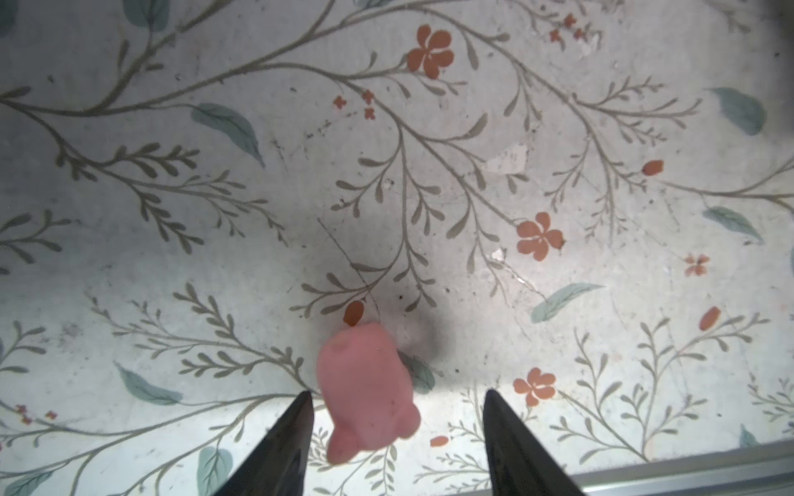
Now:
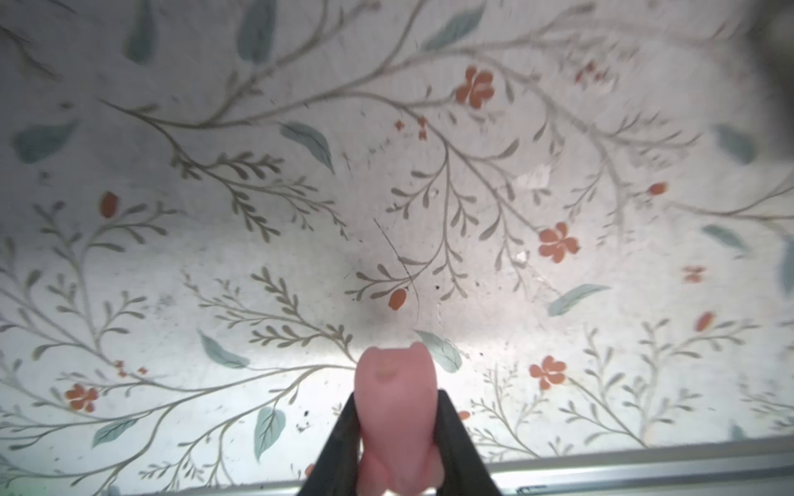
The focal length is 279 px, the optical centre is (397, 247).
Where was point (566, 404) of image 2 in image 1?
[557, 421]
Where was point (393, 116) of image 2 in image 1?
[332, 91]
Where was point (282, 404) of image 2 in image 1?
[226, 442]
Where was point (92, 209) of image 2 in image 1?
out of view
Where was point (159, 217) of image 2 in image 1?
[49, 229]
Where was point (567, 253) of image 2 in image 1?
[551, 249]
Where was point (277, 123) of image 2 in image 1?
[187, 105]
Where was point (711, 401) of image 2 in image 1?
[719, 406]
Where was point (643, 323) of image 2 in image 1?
[641, 325]
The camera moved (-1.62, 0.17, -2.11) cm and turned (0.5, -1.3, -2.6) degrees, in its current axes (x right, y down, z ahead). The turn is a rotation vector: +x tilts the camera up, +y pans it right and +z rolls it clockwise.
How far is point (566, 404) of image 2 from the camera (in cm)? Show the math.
In image 1: (557, 421)
Lens distortion: small, but non-square pixels can throw off triangulation
Depth by eye ≈ 14.7 cm
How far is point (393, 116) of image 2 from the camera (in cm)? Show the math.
In image 1: (332, 91)
Lens distortion: small, but non-square pixels can throw off triangulation
Depth by eye ≈ 11.6 cm
